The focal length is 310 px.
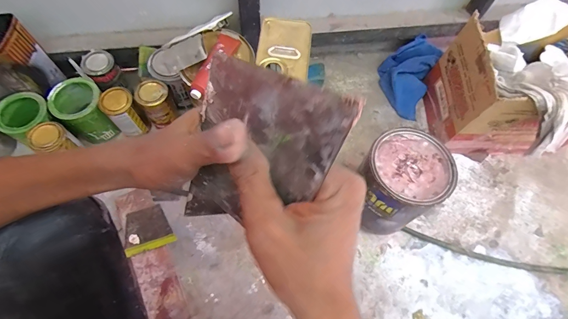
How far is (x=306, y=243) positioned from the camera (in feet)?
0.616

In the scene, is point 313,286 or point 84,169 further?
point 84,169

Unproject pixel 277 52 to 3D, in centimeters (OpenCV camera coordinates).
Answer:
(-1.3, -20.6, 59.8)

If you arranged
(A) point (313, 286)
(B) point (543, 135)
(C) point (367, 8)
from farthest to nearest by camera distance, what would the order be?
1. (C) point (367, 8)
2. (B) point (543, 135)
3. (A) point (313, 286)

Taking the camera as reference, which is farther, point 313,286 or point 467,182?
point 467,182

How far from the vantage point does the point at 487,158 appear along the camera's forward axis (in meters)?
0.803

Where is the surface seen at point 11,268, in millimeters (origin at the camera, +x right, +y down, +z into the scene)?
(-251, 101, 285)

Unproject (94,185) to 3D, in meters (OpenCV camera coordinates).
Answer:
(-0.153, 0.021, 0.249)

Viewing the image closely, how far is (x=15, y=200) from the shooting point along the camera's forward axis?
0.838 feet

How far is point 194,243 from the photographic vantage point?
2.277 ft

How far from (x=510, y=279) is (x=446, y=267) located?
0.455 ft

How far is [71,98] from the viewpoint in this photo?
0.691 metres

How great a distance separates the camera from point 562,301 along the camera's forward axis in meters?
0.671

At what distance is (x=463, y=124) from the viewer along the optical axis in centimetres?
68.3

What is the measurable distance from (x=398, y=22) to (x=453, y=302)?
0.680 meters

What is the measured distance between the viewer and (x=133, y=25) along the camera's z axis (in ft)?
2.443

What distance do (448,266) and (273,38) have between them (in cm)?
63.1

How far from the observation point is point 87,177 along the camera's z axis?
0.244 m

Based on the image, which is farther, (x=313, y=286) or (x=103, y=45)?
(x=103, y=45)

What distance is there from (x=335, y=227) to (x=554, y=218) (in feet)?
2.737

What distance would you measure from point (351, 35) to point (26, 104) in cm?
76.2

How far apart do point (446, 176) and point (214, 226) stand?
496 millimetres

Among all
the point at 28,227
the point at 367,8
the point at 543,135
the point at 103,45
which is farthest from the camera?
the point at 367,8
